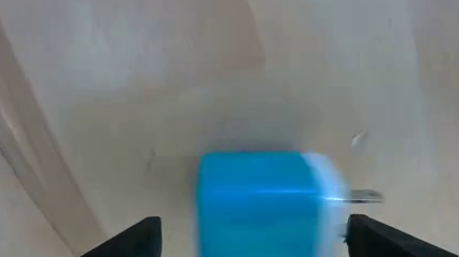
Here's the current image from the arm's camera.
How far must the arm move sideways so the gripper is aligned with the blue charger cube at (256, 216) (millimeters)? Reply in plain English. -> Roughly 3 mm to the left for the blue charger cube at (256, 216).
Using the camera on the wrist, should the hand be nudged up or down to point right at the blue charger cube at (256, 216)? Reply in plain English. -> Nudge it up.
